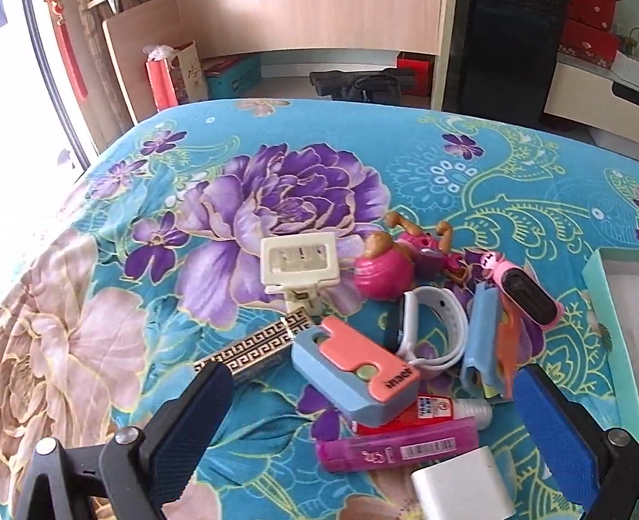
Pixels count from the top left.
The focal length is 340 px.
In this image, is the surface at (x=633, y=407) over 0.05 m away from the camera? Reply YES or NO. YES
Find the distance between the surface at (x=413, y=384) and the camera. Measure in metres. Roughly 0.15 m from the viewpoint.
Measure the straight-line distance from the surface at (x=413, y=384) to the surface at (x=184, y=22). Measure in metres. Around 1.79 m, point to point.
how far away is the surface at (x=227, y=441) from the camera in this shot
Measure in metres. Close to 0.17 m.
